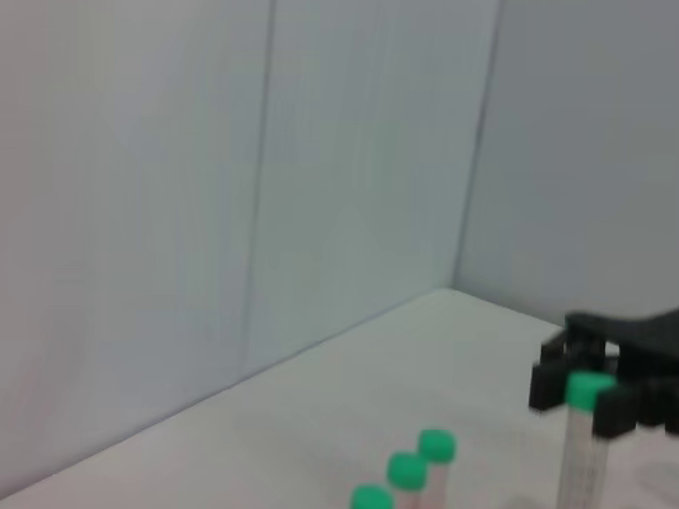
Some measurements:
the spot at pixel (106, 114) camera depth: 53 centimeters
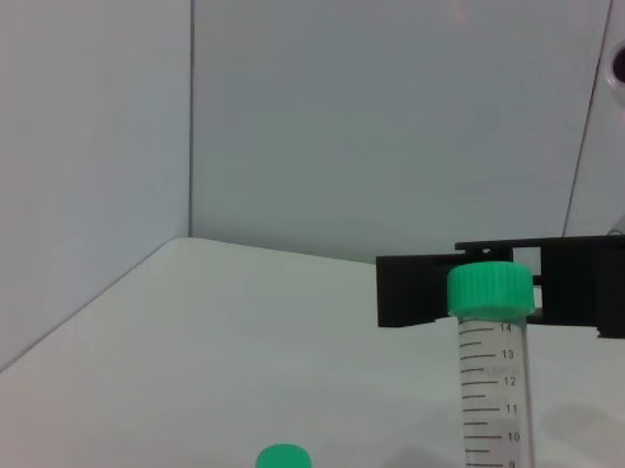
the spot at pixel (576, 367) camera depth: 60 centimeters
